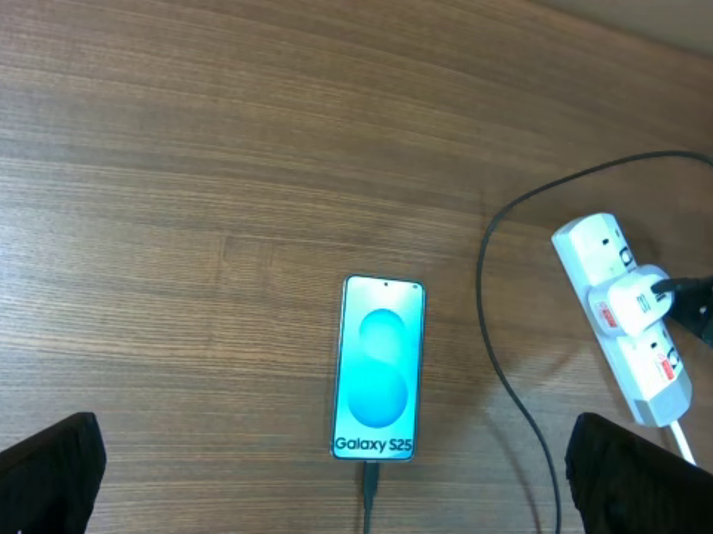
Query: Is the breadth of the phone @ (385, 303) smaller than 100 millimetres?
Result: yes
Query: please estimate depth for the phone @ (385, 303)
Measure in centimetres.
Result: Approximately 39.9 centimetres.
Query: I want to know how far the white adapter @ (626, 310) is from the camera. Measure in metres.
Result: 0.408 metres or so.
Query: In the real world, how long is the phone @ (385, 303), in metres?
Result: About 0.146 metres.
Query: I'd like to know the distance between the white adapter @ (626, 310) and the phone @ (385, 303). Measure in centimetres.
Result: approx 20.7 centimetres
